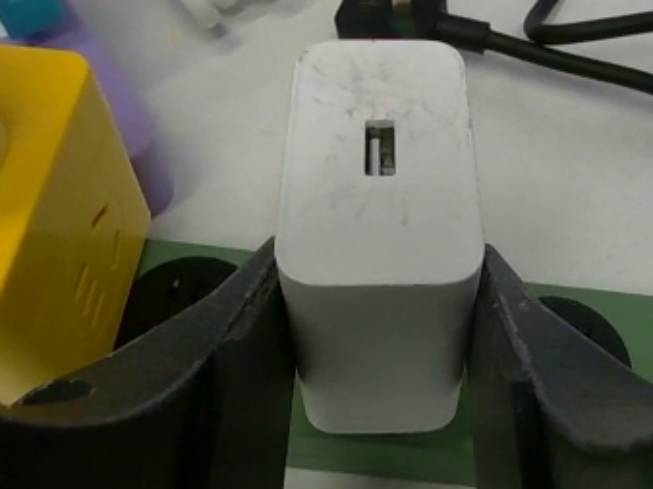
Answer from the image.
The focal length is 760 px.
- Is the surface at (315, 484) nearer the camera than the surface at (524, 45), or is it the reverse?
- That's the surface at (315, 484).
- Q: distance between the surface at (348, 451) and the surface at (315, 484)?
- About 1.8 cm, straight-line.
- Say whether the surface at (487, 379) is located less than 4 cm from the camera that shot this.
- no
